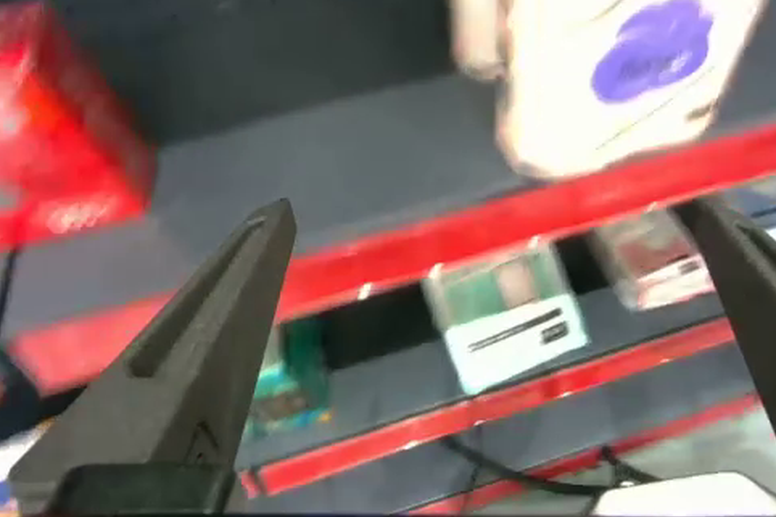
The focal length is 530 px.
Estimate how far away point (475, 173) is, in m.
0.369
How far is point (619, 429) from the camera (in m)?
1.075
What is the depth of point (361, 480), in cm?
93.3
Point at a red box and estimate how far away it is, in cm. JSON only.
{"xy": [44, 142], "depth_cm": 30.1}
